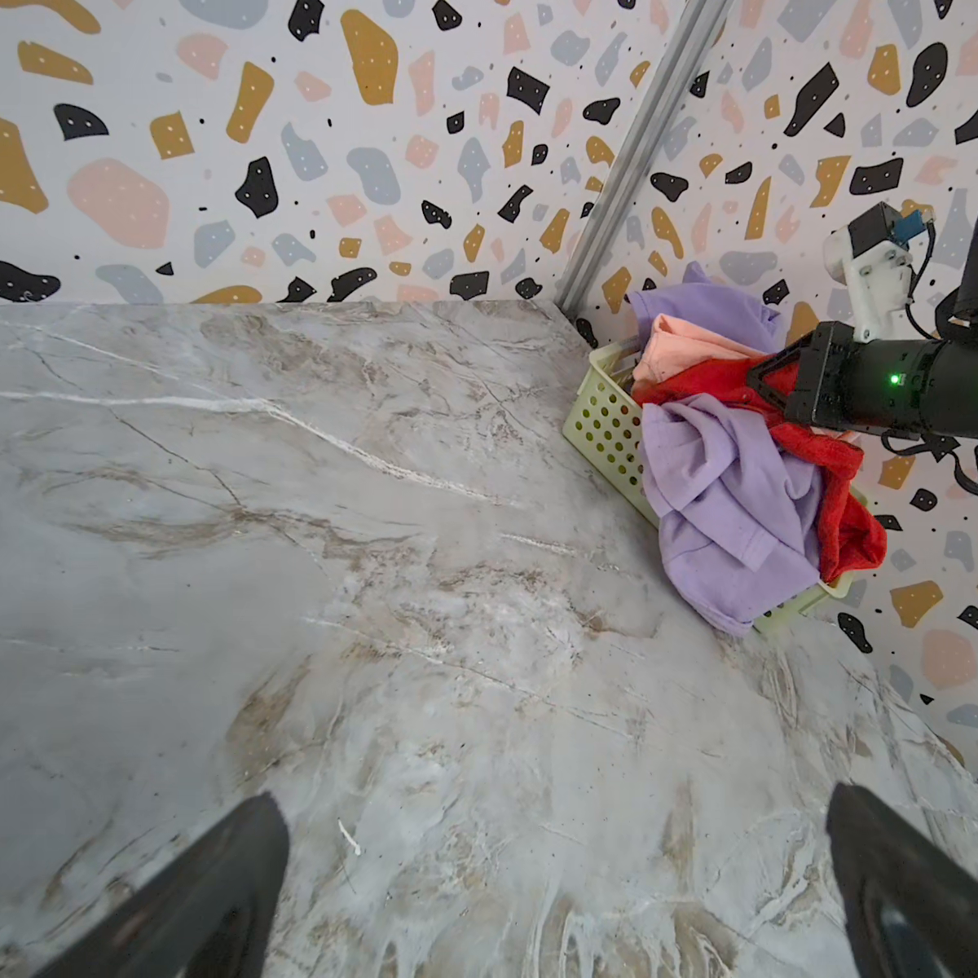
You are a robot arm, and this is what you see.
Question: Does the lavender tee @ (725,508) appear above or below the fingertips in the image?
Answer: The lavender tee @ (725,508) appears above the fingertips in the image.

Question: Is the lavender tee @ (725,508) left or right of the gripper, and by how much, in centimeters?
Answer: Something like 13.5 centimeters to the right.

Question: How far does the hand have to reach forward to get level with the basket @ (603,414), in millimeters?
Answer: Roughly 429 millimeters ahead of the tips.

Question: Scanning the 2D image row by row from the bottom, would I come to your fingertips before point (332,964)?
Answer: No.

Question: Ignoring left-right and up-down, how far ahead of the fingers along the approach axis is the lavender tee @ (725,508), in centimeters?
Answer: Approximately 32.0 centimeters.

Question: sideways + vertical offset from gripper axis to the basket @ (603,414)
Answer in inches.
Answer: It's 1.9 inches to the right and 2.6 inches down.

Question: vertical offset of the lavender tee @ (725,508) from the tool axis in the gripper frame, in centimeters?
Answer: You'd move 10.2 centimeters down.

